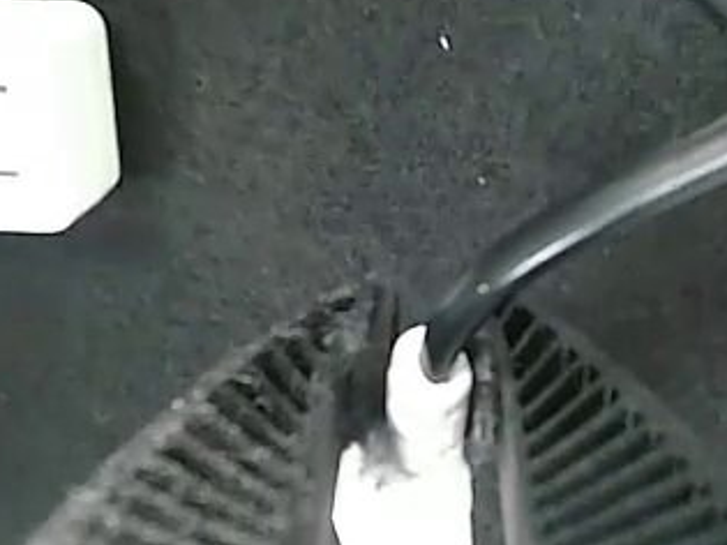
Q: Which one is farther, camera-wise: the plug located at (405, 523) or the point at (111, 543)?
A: plug located at (405, 523)
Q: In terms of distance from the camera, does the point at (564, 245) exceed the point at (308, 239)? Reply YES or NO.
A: NO
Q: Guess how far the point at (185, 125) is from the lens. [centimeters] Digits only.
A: 15.8
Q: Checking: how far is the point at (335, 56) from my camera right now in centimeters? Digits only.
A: 15.0
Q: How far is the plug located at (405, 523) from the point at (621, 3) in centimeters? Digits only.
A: 7.5
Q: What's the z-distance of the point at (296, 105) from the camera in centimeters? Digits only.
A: 15.4
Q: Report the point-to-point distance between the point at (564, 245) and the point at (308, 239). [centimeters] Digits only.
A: 6.7
